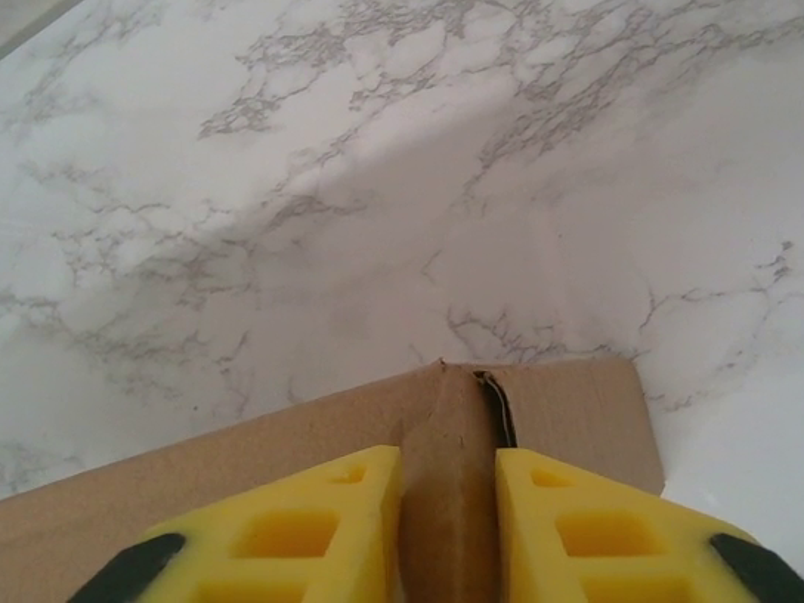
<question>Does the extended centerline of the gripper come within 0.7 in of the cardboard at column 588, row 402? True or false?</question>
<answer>false</answer>
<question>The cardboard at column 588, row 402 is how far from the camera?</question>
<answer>5.9 in</answer>
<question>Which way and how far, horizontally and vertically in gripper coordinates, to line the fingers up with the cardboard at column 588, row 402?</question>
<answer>1.4 in to the right, then 1.0 in down</answer>
